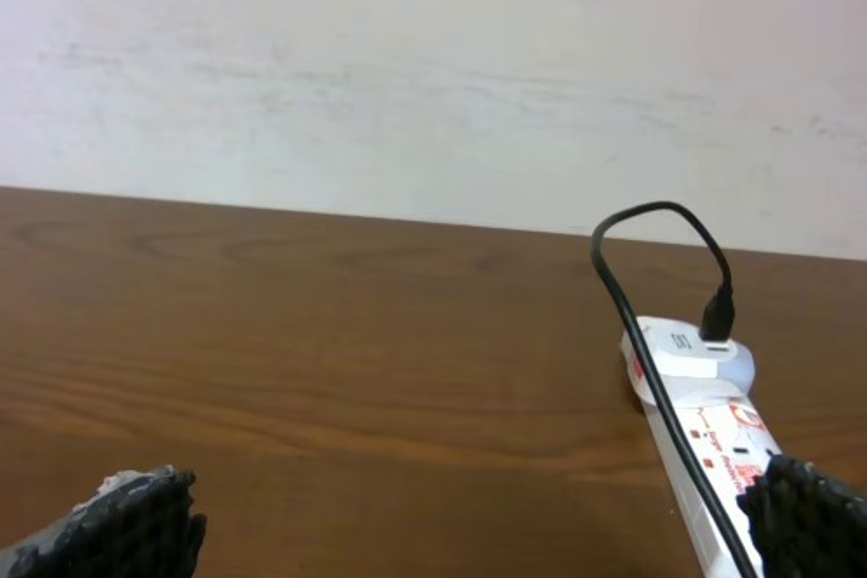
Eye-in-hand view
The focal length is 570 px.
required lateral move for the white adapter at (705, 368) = right
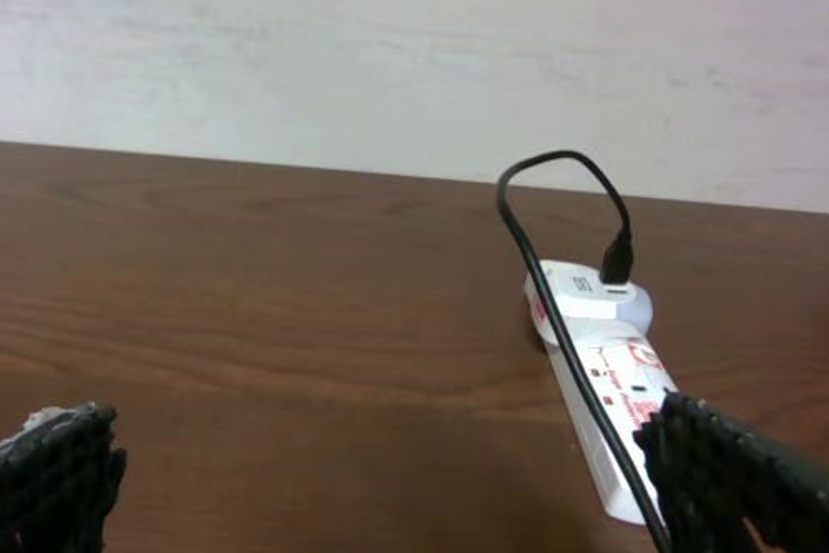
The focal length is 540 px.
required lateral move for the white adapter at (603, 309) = right
